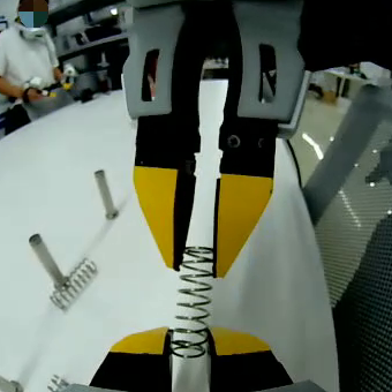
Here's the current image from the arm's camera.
Which is the more distant of pixel <246, 270> and pixel <252, 74>? Answer in a sentence.
Of the pair pixel <246, 270> and pixel <252, 74>, the one farther out is pixel <246, 270>.

Of pixel <107, 62> and pixel <53, 142>, which is a longer way from the camera? Answer in a sentence.
Given pixel <107, 62> and pixel <53, 142>, the farther one from the lens is pixel <107, 62>.

Please estimate how far pixel <166, 62> lies from pixel <252, 74>. Answer in a sentence.
The segment joining pixel <166, 62> and pixel <252, 74> has a length of 0.04 m.

How far apart are pixel <246, 270> and pixel <53, 142> in real space, point to point? Answer in a sentence.
The distance from pixel <246, 270> to pixel <53, 142> is 0.65 m.

